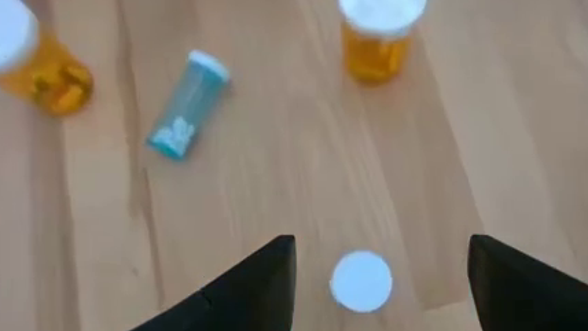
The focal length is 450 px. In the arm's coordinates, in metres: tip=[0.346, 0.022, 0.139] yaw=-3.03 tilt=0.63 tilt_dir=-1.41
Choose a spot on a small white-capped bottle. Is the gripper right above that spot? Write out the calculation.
Small white-capped bottle: at (362, 279)
Going straight down, the gripper lands at: (368, 272)
Gap right in the picture ~ -0.002 m
Gap up in the picture ~ -0.004 m
Picture right, in the arm's axes = (cos(yaw), sin(yaw)) = (cos(-3.03), sin(-3.03)) = (-0.994, -0.111)
Picture up, in the arm's axes = (-sin(yaw), cos(yaw)) = (0.111, -0.994)
Move = gap right * picture right + gap up * picture up = -0.002 * (-0.994, -0.111) + (-0.004) * (0.111, -0.994) = (0.002, 0.004) m
Target = tip + move = (0.346, 0.022) + (0.002, 0.004) = (0.348, 0.026) m
Length of the move = sqrt(0.002**2 + 0.004**2) = 0.004 m
Lined up (within 0.02 m)? 0.004 < 0.02, so yes
